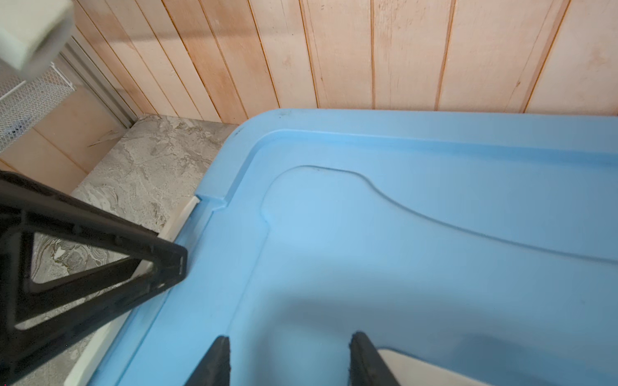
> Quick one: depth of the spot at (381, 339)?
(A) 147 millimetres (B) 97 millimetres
B
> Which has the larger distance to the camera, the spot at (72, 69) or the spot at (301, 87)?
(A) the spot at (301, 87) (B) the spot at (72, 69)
B
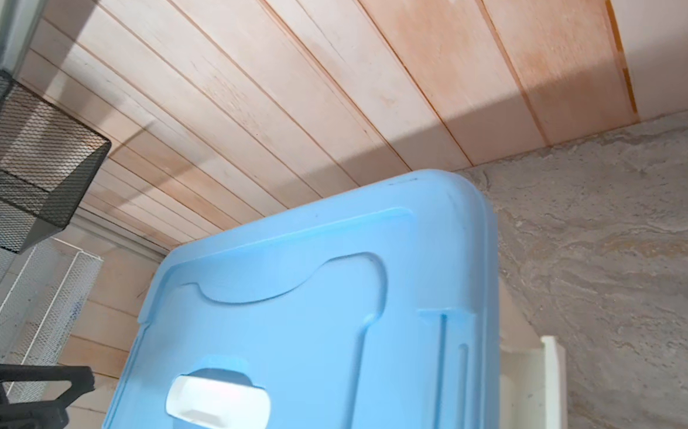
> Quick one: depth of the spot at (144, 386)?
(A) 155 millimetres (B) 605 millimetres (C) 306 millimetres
C
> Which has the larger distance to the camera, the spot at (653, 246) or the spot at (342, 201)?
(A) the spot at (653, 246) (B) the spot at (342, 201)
A
